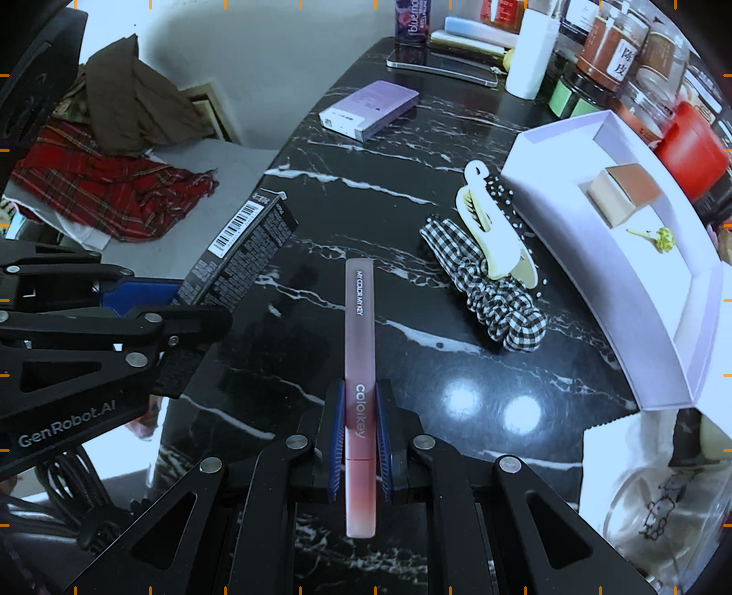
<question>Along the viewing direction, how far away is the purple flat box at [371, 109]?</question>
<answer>7.9 inches</answer>
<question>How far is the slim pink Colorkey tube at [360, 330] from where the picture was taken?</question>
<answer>4.7 inches</answer>
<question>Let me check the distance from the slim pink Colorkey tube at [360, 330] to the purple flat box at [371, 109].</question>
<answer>8.0 inches</answer>
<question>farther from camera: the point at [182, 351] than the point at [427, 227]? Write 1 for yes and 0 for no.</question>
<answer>0</answer>
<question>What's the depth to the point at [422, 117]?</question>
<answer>8.5 inches</answer>
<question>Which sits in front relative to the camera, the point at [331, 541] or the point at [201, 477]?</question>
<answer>the point at [201, 477]</answer>
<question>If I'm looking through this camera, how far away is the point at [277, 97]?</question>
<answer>20.0 inches</answer>
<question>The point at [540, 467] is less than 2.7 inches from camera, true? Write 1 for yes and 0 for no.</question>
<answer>0</answer>
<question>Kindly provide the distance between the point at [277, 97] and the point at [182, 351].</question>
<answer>26.5 inches</answer>
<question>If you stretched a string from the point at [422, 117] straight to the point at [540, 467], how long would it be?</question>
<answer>11.7 inches</answer>
